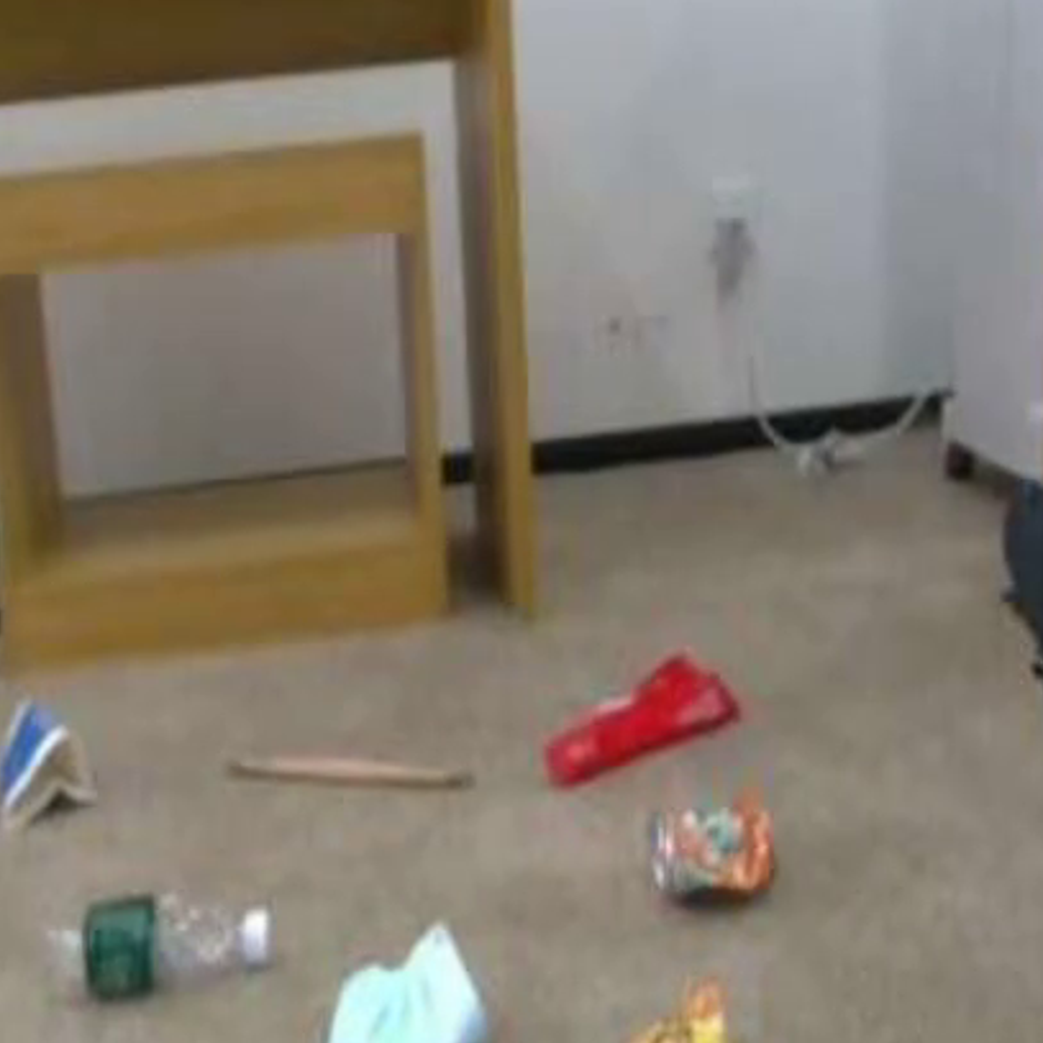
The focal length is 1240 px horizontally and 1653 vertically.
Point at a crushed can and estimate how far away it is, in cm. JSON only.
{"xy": [716, 852], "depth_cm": 101.8}
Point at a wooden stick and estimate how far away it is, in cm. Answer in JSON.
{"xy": [347, 775], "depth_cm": 126.7}
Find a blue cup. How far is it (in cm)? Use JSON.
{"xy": [42, 759], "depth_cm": 124.8}
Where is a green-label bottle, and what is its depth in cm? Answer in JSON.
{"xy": [162, 944], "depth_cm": 99.2}
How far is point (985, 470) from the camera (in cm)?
196.5
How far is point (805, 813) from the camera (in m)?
1.14
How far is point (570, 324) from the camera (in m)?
2.26
